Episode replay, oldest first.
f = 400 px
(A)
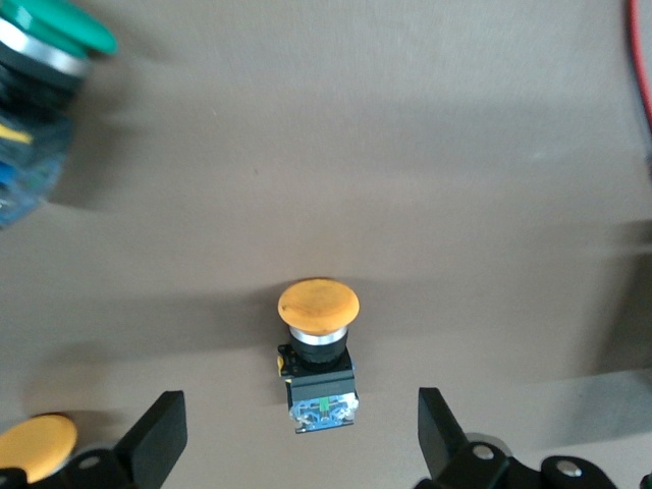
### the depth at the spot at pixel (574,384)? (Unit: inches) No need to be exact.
Approximately 11 inches.

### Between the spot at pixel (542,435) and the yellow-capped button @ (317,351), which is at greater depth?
The spot at pixel (542,435).

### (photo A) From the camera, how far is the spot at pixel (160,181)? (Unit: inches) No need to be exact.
Approximately 7 inches.

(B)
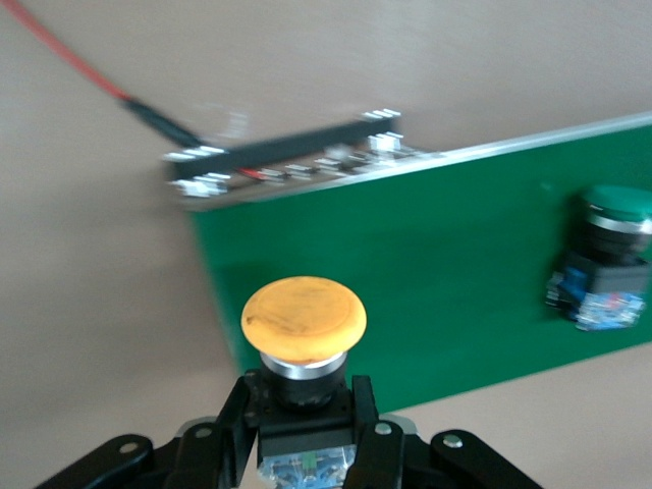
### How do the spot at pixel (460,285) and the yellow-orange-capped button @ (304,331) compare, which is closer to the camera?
The yellow-orange-capped button @ (304,331).

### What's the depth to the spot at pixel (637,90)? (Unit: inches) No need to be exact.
Approximately 11 inches.

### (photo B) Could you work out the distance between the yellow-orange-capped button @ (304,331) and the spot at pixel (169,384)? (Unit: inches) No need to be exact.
Approximately 9 inches.

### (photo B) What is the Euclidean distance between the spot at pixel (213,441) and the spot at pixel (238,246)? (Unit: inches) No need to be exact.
Approximately 4 inches.

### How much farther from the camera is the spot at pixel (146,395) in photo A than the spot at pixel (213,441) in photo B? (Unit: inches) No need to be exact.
4 inches.

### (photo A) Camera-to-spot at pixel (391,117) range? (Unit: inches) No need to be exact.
Approximately 7 inches.

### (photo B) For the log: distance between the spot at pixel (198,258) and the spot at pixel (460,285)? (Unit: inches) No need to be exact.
Approximately 7 inches.

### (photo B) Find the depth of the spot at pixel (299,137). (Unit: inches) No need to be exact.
Approximately 8 inches.

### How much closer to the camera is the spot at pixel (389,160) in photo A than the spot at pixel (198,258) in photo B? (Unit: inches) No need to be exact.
3 inches.

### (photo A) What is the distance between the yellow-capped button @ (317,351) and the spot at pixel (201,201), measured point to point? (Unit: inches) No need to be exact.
Approximately 4 inches.

